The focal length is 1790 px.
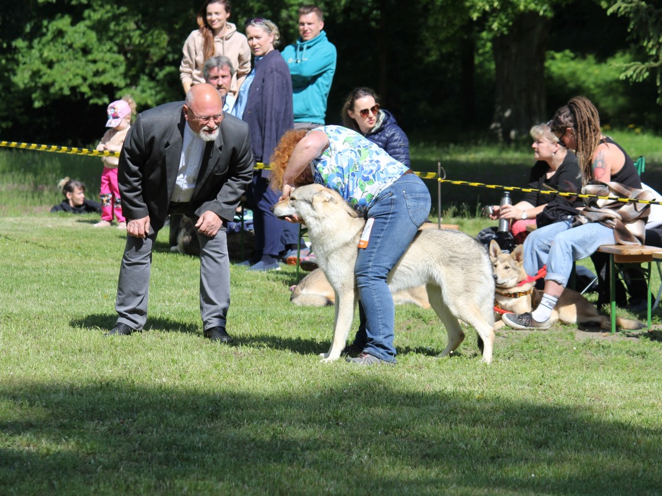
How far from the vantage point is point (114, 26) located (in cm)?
6146

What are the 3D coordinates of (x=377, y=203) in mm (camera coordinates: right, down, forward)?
(304, -289, 11678)

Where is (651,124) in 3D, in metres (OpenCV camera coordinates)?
(12.49, -4.82, 69.61)

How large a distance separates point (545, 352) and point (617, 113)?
193 feet

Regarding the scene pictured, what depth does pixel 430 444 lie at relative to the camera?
8.79 meters

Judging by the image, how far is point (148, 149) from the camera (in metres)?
12.1

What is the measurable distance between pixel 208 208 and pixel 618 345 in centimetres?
358

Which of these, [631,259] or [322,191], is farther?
[631,259]

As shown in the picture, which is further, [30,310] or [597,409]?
[30,310]

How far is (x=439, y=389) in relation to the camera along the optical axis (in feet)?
35.8

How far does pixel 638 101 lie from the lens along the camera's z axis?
232 ft

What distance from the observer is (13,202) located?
32.4 m

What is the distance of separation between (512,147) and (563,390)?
4428 cm

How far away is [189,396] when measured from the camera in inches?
395

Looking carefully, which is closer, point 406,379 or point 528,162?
point 406,379

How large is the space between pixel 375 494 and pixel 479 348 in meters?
5.69

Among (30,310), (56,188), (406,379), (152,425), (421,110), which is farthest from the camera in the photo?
(421,110)

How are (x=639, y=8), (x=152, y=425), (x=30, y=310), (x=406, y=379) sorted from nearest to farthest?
(x=152, y=425) < (x=406, y=379) < (x=30, y=310) < (x=639, y=8)

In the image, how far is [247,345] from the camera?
13.0 m

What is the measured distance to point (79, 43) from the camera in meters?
62.8

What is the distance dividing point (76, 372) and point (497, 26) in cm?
3807

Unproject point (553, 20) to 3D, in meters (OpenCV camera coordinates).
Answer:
(8.46, -8.66, 68.13)

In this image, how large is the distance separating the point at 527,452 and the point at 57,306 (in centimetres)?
746
